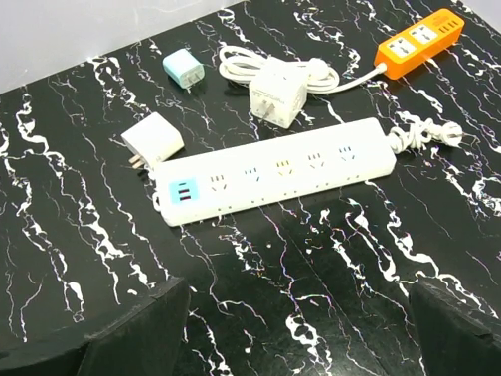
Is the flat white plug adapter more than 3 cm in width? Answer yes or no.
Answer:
yes
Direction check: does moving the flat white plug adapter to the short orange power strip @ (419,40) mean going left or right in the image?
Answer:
right
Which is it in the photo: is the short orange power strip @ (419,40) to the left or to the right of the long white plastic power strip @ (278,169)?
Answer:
right
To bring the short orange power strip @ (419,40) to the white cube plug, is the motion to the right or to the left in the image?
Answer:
left
